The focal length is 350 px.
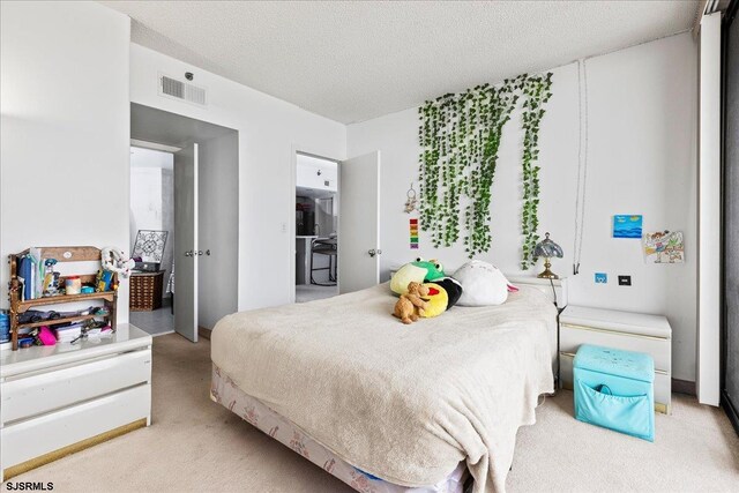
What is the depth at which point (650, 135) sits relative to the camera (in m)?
2.67

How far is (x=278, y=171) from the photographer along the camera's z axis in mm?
3863

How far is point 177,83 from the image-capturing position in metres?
3.03

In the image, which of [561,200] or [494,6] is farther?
[561,200]

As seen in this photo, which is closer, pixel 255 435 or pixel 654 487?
pixel 654 487

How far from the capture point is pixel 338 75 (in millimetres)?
3229

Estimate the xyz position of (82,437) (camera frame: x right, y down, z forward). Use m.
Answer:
(-1.54, 1.02, 1.89)

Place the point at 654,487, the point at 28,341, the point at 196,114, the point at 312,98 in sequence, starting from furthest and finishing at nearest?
1. the point at 312,98
2. the point at 196,114
3. the point at 28,341
4. the point at 654,487

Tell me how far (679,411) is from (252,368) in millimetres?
2730

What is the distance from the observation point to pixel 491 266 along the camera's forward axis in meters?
2.93

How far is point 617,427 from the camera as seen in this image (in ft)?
6.76

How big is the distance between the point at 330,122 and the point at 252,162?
131 cm

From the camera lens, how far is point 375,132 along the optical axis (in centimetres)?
436

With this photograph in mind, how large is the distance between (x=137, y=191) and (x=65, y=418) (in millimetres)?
5016

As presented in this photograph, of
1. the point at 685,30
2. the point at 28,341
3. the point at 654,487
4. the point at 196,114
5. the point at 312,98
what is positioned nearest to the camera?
the point at 654,487

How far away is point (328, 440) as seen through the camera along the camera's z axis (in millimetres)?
1437

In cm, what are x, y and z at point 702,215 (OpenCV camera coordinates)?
(218, -20, 229)

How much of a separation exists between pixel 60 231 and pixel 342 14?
2.27 meters

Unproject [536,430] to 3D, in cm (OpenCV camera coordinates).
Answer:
(99, 109, 209)

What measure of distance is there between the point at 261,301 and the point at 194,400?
54.1 inches

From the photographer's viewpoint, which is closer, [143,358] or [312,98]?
[143,358]

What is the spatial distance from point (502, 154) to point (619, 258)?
1.34 m

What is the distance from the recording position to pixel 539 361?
1999 mm
